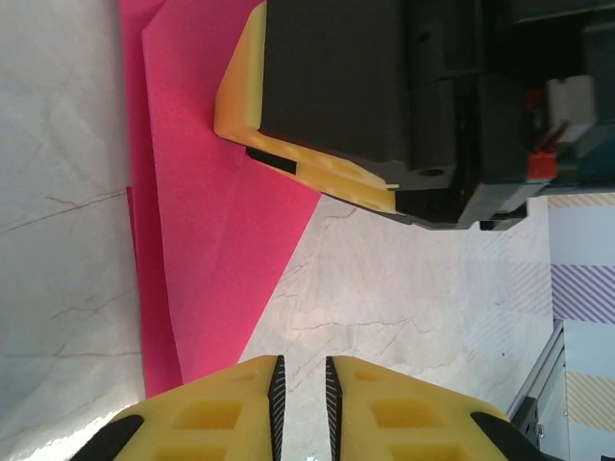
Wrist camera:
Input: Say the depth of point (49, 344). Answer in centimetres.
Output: around 9.7 centimeters
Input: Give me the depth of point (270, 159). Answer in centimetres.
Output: around 14.0 centimeters
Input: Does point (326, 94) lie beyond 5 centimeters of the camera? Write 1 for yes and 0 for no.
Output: 1
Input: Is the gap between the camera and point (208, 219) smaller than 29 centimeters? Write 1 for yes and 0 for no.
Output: 1
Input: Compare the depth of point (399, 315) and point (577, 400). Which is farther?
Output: point (577, 400)
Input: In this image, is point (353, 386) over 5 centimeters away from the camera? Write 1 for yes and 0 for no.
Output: 1
